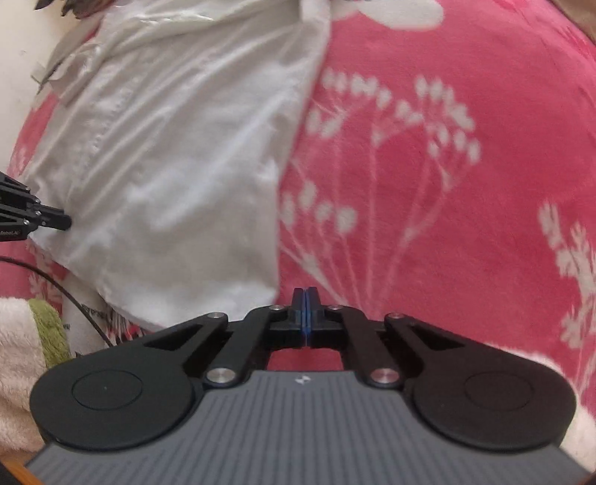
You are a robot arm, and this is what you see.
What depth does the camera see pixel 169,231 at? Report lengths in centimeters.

17.9 centimeters or so.

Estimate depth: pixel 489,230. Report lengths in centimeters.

It's about 14.9 centimeters away.

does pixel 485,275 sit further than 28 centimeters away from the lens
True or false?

False

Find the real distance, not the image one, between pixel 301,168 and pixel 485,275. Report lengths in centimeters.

About 13.5 centimeters, straight-line.

